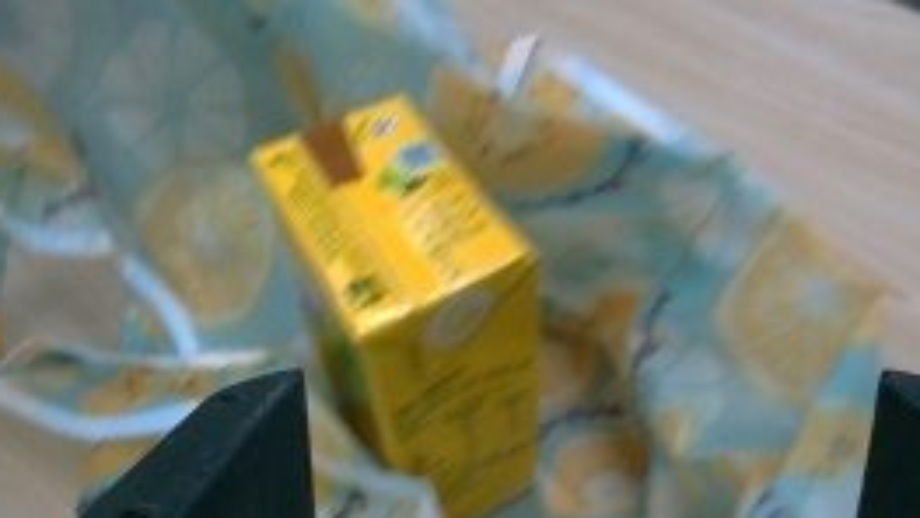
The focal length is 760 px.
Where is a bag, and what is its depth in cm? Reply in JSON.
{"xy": [694, 470], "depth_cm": 20.0}
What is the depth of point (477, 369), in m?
0.174
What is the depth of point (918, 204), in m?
0.315
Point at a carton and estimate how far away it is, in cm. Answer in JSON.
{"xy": [400, 302], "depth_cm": 14.7}
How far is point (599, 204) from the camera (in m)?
0.209
